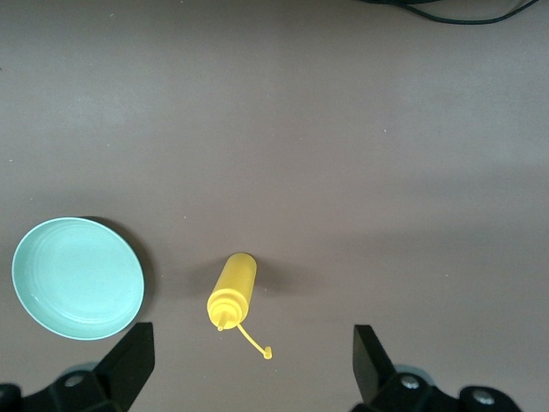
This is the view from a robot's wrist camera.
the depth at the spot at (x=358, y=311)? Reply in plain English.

Seen from the camera, the spot at (x=358, y=311) lies at a depth of 21.0 in.

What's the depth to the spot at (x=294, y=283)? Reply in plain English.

The spot at (x=294, y=283) has a depth from the camera of 20.7 in.

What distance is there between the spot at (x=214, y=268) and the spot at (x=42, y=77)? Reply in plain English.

As the crow flies, the spot at (x=214, y=268) to the spot at (x=42, y=77) is 14.3 in.

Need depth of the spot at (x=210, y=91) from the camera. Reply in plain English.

The spot at (x=210, y=91) sits 18.7 in from the camera.

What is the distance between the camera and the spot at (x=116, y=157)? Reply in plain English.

The camera is separated from the spot at (x=116, y=157) by 19.6 in.

